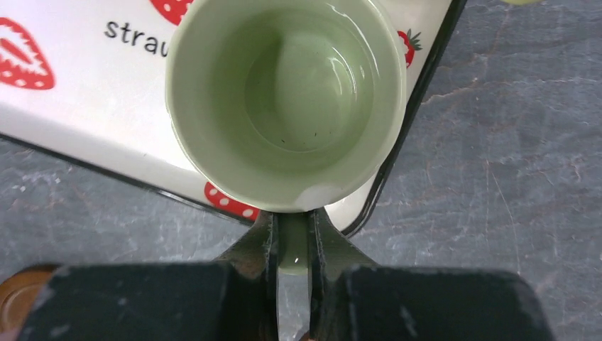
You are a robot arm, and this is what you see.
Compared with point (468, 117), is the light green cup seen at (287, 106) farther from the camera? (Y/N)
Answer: N
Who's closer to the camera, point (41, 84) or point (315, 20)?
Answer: point (315, 20)
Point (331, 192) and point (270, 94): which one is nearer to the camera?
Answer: point (331, 192)
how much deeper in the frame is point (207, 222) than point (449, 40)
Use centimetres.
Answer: 4.9 centimetres
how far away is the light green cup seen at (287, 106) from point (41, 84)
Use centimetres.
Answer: 20.6 centimetres
